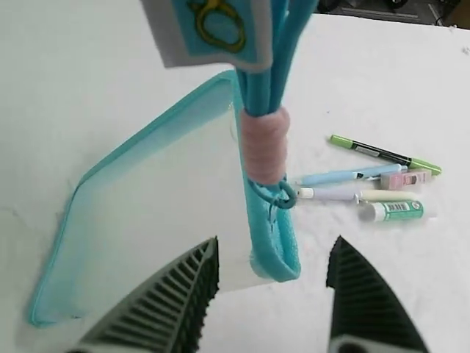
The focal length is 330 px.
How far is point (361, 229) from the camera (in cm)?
34.1
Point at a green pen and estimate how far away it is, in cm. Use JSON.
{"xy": [413, 163], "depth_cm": 38.9}
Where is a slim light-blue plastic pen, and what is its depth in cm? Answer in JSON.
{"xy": [340, 176], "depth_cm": 36.4}
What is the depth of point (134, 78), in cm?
39.2
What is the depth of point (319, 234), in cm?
33.1
